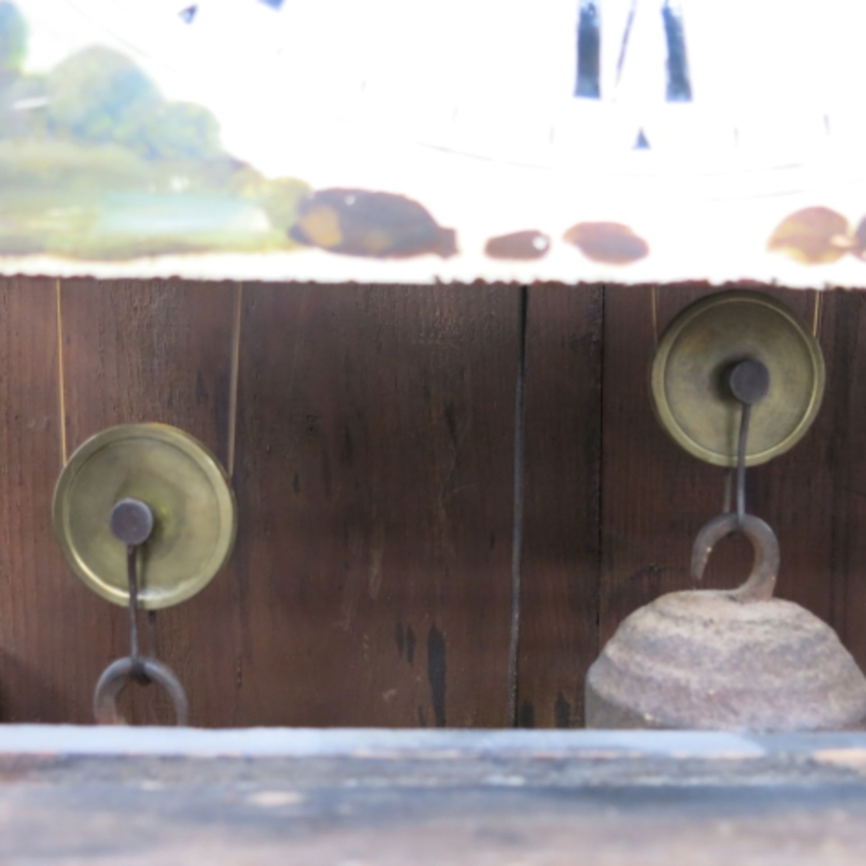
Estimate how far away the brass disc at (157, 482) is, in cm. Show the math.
Endpoints: (144, 423), (144, 610)
Real size ≈ 4.7 cm
Apparent size = 610 − 423 = 187 px
Focal length ≈ 1660 px
Distance = focal length × real size / apparent size = 1660 × 4.7 / 187 = 41.7 cm
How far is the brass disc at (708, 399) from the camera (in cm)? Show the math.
Endpoints: (649, 379), (826, 379)
Real size ≈ 4.5 cm
Apparent size = 826 − 649 = 177 px
Distance = focal length × real size / apparent size = 1660 × 4.5 / 177 = 42.2 cm
